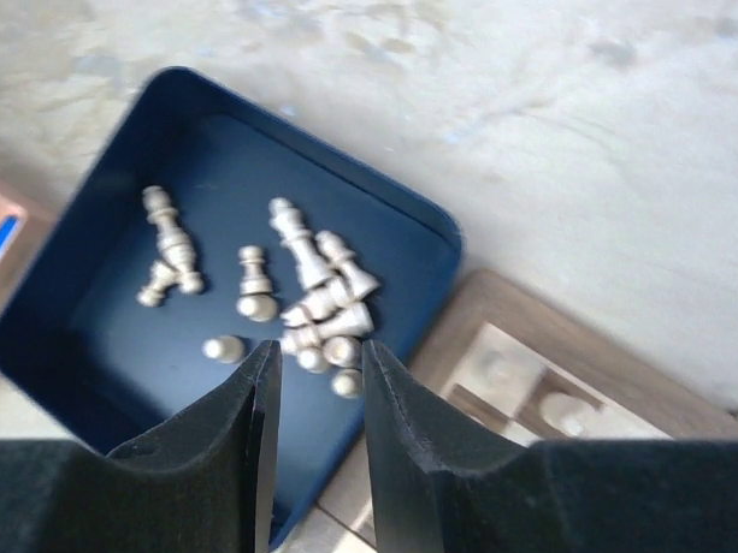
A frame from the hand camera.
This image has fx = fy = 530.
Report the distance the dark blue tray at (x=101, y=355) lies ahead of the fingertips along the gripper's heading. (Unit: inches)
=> About 3.4 in
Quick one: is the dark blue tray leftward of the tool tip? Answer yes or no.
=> Yes
